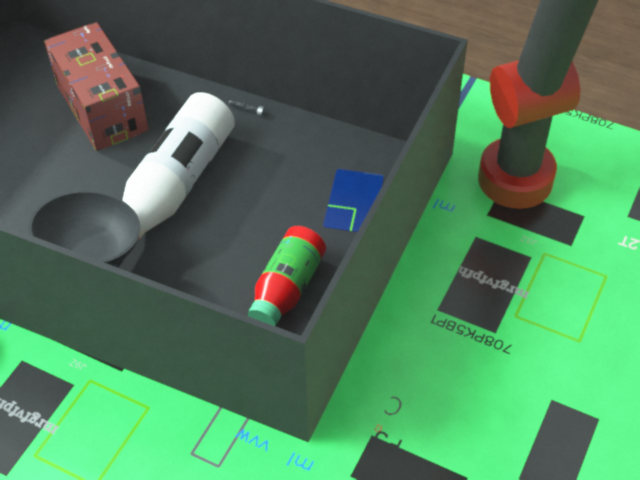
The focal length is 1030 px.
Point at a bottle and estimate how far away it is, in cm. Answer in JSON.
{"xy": [178, 160], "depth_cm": 110.4}
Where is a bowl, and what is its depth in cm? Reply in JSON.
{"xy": [88, 225], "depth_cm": 105.7}
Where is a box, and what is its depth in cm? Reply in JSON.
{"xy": [97, 86], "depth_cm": 115.2}
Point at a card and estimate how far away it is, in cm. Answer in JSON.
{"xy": [351, 199], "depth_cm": 114.0}
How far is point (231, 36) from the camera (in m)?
1.188
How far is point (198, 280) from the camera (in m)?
1.074
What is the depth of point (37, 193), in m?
1.151
